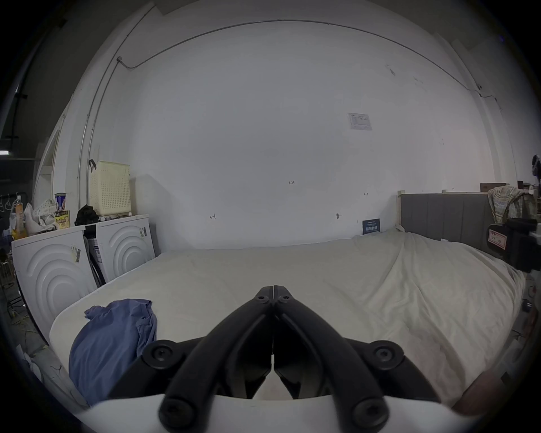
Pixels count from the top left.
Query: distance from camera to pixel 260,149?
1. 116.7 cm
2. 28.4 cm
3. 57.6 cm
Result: 1
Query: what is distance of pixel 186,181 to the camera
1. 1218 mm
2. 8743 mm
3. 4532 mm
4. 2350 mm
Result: 1
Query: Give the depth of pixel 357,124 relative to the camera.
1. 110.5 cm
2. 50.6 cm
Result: 1
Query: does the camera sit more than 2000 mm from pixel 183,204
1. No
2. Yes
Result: 1
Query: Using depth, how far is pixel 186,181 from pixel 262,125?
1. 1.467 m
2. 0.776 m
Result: 2
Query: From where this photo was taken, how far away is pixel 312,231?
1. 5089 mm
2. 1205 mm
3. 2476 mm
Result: 2
